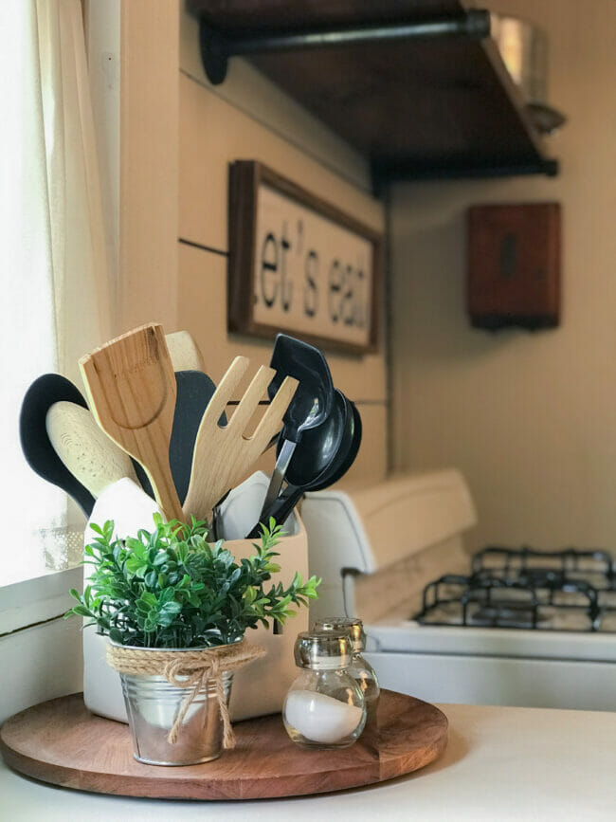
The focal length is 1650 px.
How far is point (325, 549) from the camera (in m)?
1.805
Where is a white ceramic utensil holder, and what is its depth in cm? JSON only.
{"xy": [279, 648], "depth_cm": 126.5}
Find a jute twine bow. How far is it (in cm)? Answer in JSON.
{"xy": [189, 673], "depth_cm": 112.0}
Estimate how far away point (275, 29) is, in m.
1.844
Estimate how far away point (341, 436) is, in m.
1.282
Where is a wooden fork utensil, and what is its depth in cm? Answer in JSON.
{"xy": [229, 440], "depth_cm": 122.8}
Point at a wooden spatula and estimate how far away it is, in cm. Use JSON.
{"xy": [136, 402], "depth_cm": 117.1}
